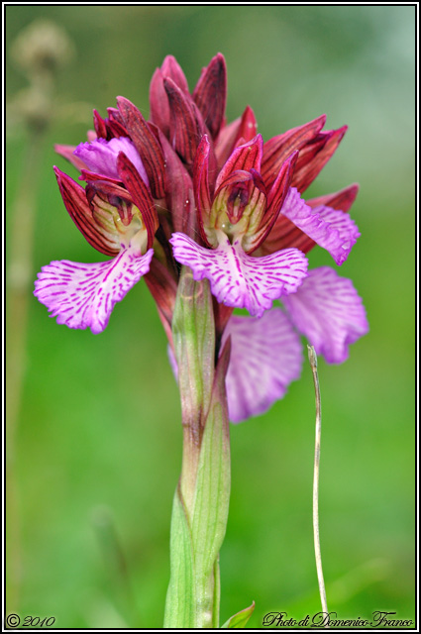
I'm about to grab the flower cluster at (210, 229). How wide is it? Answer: 1.7 in
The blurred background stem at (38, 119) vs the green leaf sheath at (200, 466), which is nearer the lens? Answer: the green leaf sheath
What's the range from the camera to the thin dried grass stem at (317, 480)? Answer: 4.9 in
